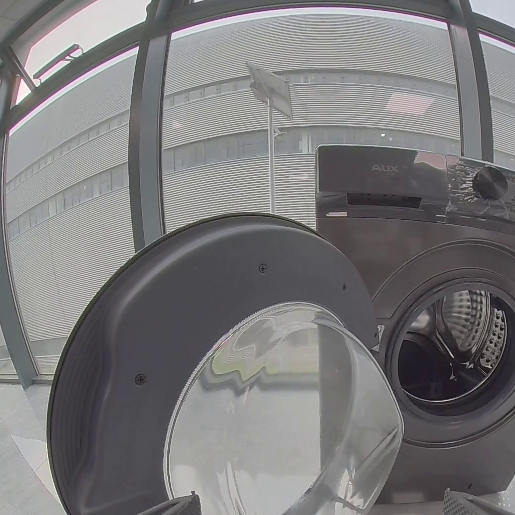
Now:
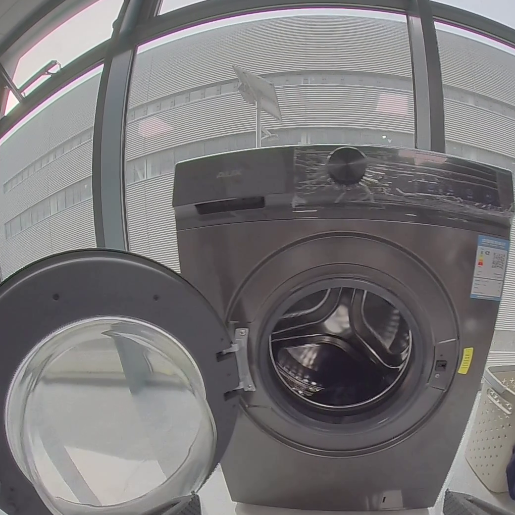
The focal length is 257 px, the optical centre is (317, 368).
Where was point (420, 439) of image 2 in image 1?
[511, 427]
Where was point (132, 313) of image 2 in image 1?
[322, 301]
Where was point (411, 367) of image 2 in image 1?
[508, 362]
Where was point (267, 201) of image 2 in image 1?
[422, 203]
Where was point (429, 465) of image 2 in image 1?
[512, 451]
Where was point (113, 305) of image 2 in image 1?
[312, 289]
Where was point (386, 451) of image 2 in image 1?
[483, 439]
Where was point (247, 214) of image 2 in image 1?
[402, 212]
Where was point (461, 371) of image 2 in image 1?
out of view
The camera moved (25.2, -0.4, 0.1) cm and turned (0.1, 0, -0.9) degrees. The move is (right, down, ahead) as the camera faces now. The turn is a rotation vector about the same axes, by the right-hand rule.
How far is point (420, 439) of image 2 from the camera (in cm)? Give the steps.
In image 1: (511, 427)
Lens distortion: too large to triangulate
Depth by eye ≈ 53.9 cm
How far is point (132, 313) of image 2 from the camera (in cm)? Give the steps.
In image 1: (322, 301)
Lens distortion: too large to triangulate
Depth by eye ≈ 28.9 cm
